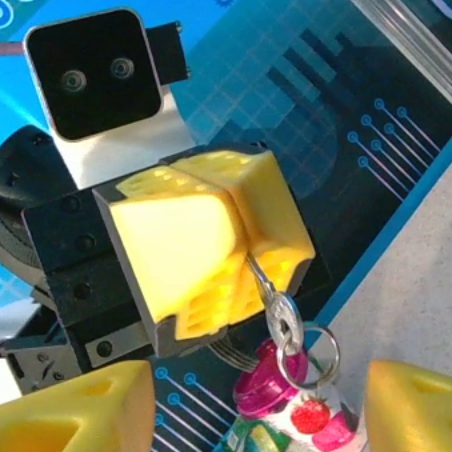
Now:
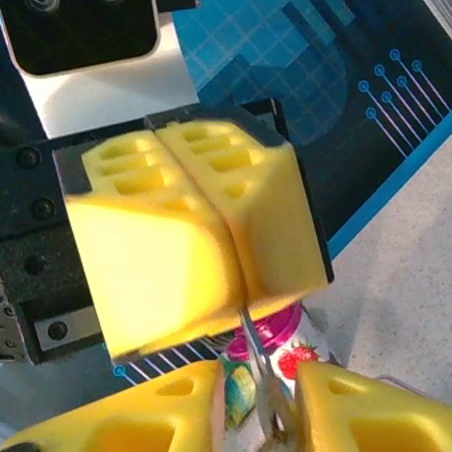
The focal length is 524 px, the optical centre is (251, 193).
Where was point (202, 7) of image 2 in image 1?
[192, 80]
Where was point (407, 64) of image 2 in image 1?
[392, 112]
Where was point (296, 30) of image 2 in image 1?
[282, 91]
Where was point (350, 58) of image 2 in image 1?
[336, 112]
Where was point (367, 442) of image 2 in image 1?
on the gripper
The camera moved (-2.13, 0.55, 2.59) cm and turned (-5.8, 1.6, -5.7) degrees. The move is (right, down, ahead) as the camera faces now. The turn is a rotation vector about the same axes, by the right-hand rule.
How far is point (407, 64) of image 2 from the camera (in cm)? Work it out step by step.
Same point in image 1: (392, 112)
Lens distortion: small
Corrected for the turn = (392, 112) rotated by (5.8, -1.6, 5.7) degrees = (389, 72)
Shift in x = 389 - 407 = -18 px
Pixels from centre = 389 - 251 = 138 px
Depth = (focal length * move right - pixels from centre * move ahead) / shift = (524 * (-2.13) - 138 * 2.59) / (-18) = (-1116.12 - 357.42) / (-18) = -1473.54 / (-18) = 81.9 cm
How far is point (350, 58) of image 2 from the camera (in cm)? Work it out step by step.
Same point in image 1: (336, 112)
Lens distortion: small
Corrected for the turn = (336, 112) rotated by (5.8, -1.6, 5.7) degrees = (333, 66)
Shift in x = 333 - 350 = -17 px
Pixels from centre = 333 - 251 = 82 px
Depth = (focal length * move right - pixels from centre * move ahead) / shift = (524 * (-2.13) - 82 * 2.59) / (-17) = (-1116.12 - 212.38) / (-17) = -1328.5 / (-17) = 78.1 cm
